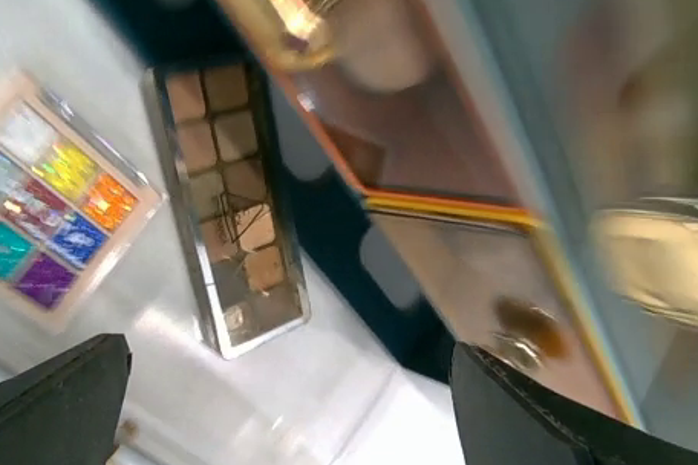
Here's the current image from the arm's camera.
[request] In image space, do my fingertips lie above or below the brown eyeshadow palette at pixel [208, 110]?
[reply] Below.
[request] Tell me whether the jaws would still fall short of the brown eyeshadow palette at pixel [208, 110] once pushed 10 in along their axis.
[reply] No.
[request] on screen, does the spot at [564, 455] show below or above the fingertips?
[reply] Below.
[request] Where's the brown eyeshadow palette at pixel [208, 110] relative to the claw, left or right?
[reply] Left.
